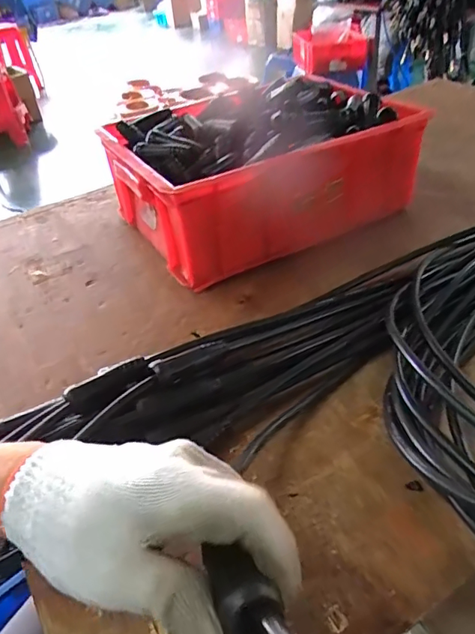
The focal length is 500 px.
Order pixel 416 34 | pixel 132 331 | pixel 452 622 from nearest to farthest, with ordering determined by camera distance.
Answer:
pixel 452 622 < pixel 132 331 < pixel 416 34

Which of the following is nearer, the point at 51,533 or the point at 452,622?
the point at 51,533

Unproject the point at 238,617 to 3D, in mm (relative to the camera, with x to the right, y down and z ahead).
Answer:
(0, 123, 203)

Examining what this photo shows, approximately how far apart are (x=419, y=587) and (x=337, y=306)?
0.295 meters

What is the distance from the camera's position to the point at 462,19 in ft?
6.426

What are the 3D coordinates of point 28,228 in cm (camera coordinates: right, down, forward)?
(-35.1, -14.8, 83.4)

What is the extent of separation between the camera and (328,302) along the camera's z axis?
0.565m

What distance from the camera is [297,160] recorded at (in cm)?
59.0

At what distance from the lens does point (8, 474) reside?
25.9 cm

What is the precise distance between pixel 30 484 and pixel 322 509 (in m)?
0.236

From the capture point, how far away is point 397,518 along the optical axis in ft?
1.268

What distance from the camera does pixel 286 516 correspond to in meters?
0.394

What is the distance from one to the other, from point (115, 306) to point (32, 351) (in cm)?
11.1

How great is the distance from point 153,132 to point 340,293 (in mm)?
335

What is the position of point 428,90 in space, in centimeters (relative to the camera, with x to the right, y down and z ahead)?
(42.2, -50.2, 110.0)

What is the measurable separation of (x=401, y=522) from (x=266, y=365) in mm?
180

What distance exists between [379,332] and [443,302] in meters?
0.091

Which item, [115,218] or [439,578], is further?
[115,218]

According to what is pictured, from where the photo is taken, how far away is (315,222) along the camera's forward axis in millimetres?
666

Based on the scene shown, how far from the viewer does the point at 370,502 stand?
0.399m

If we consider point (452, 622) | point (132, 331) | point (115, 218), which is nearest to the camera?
point (452, 622)

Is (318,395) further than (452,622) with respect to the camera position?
Yes

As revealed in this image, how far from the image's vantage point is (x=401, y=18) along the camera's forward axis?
2.118 m
